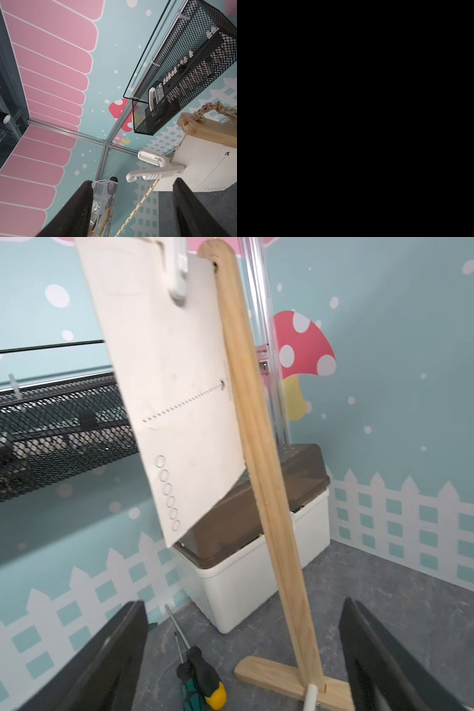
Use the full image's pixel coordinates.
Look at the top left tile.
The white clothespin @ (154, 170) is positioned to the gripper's right.
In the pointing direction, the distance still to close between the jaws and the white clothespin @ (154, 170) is 0.040 m.
